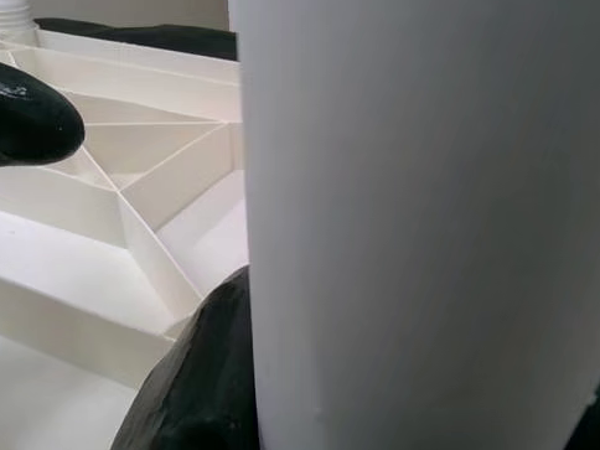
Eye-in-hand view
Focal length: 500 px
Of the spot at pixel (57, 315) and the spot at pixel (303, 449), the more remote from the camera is the spot at pixel (57, 315).
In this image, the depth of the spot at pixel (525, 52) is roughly 4.1 cm.
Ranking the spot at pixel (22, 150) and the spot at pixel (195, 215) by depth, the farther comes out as the spot at pixel (195, 215).
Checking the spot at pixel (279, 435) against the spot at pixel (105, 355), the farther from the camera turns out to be the spot at pixel (105, 355).
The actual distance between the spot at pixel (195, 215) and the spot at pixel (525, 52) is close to 23.3 cm.
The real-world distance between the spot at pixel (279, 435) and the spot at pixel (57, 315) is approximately 14.5 cm.
